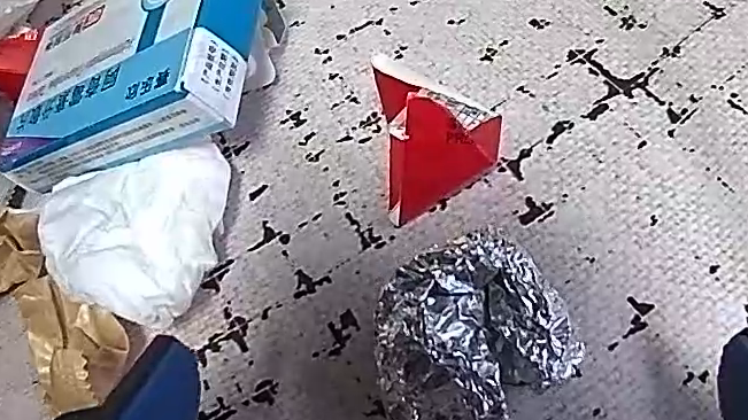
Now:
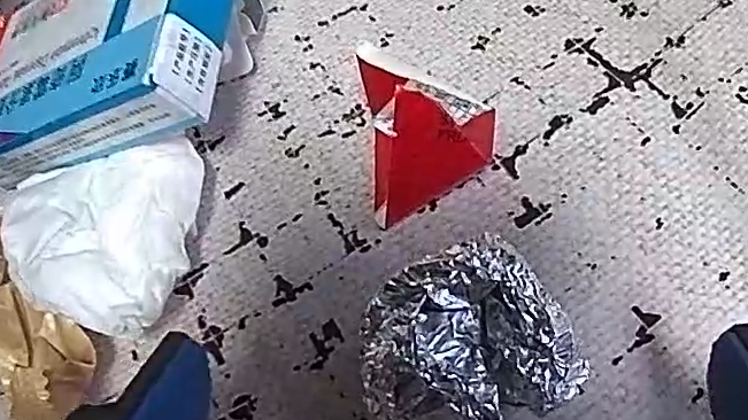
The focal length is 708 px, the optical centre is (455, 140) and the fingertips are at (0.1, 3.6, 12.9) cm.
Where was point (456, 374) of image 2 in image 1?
[461, 352]
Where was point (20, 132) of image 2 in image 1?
[55, 137]
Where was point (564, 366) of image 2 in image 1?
[561, 347]
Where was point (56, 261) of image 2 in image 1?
[92, 255]
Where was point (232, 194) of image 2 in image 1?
[256, 195]
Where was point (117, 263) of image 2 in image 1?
[150, 257]
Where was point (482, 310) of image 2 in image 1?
[485, 294]
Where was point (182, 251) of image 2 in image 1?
[210, 247]
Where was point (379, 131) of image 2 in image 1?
[394, 137]
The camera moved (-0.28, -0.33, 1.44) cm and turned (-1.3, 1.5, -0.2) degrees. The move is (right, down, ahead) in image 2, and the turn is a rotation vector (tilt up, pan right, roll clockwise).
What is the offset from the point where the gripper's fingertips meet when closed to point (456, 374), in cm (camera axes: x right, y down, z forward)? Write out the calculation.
Same point in image 1: (461, 352)
Lens distortion: small
With the camera's turn undone = (461, 352) rotated by (1.3, -1.5, 0.2) degrees = (442, 335)
Shift in y = 335 − 374 = -39 px
Pixels from centre = 335 − 140 = 195 px
Depth = (focal length × move down − pixels from centre × move ahead) / shift = (708 × (-0.33) − 195 × 1.44) / (-39) = (-233.64 − 280.8) / (-39) = -514.44 / (-39) = 13.2 cm
Right of the camera = (x − centre x) × depth / focal length = (456 − 455) × 13.2 / 708 = 0.0 cm
Down from the camera = (y − centre y) × depth / focal length = (374 − 140) × 13.2 / 708 = 4.4 cm
From the fingertips = (right, down, depth) − fingertips = (0.0, 4.4, 13.2) − (0.1, 3.6, 12.9) = (-0.1, 0.8, 0.3) cm
Between the fingers? yes
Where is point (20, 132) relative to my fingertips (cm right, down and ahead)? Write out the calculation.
Same point in image 1: (55, 137)
Lens distortion: too large to triangulate
Depth by eye ≈ 17.8 cm
Right of the camera ≈ -12.7 cm
Down from the camera ≈ -0.2 cm
From the fingertips = (right, down, depth) − fingertips = (-12.7, -0.2, 17.8) − (0.1, 3.6, 12.9) = (-12.8, -3.8, 4.9) cm
Between the fingers? no
